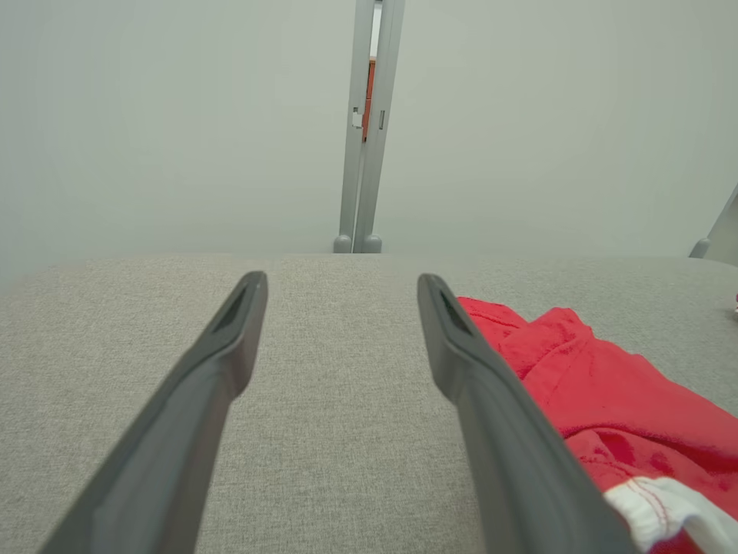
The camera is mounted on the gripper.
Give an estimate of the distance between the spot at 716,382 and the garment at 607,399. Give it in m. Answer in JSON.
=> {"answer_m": 0.192}
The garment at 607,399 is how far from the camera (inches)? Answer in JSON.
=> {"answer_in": 9.8}
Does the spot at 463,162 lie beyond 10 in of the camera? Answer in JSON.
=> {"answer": true}
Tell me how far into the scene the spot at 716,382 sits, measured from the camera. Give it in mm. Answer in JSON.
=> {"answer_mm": 352}
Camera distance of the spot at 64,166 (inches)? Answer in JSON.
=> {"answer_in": 24.3}
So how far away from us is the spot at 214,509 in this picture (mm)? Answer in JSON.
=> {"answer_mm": 207}
